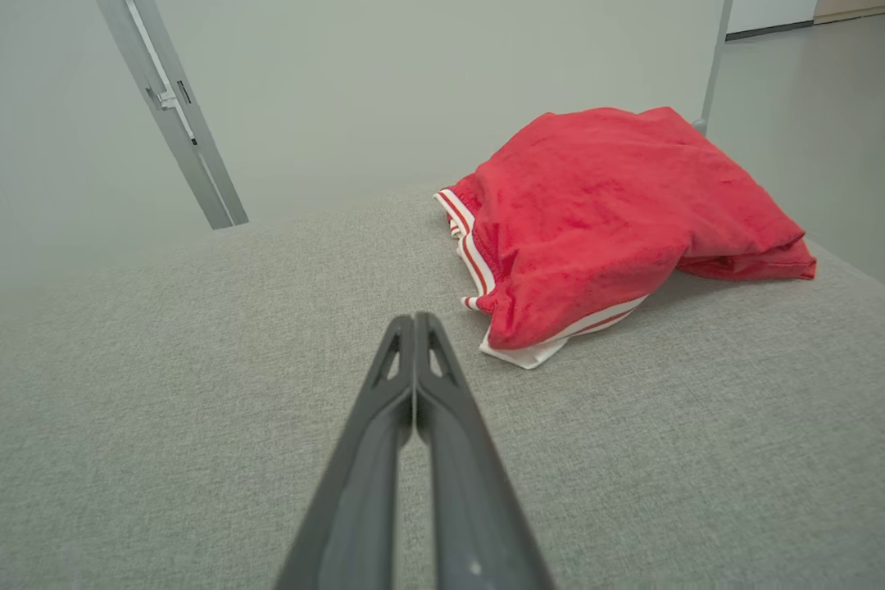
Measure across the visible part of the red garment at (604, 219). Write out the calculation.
True size ≈ 19.4 cm
Endpoints: (466, 263), (747, 174)
Apparent size = √((747 − 466)² + (263 − 174)²) = 295 px
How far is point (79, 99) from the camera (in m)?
0.645
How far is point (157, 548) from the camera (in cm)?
18.1
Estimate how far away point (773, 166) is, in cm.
126.8
